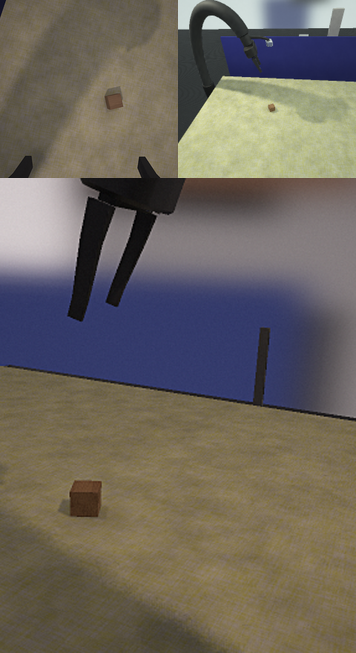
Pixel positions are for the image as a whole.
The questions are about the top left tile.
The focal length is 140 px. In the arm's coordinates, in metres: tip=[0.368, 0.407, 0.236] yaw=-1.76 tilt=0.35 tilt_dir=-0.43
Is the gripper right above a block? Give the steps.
Block: pixel (113, 101)
Where the gripper would land: (77, 117)
Gap right in the picture ≈ 0.090 m
Gap up in the picture ≈ 0.045 m
Picture right, in the arm's axes = (cos(yaw), sin(yaw)) = (cos(-1.76), sin(-1.76)) = (-0.188, -0.982)
Picture up, in the arm's axes = (-sin(yaw), cos(yaw)) = (0.982, -0.188)
Move = gap right * picture right + gap up * picture up = 0.090 * (-0.188, -0.982) + 0.045 * (0.982, -0.188) = (0.027, -0.097) m
New position = tip + move = (0.368, 0.407) + (0.027, -0.097) = (0.395, 0.310) m
Distance to move = sqrt(0.027^2 + (-0.097)^2) = 0.101 m
Lined up (within 0.02 m)? 0.101 >= 0.02, so no
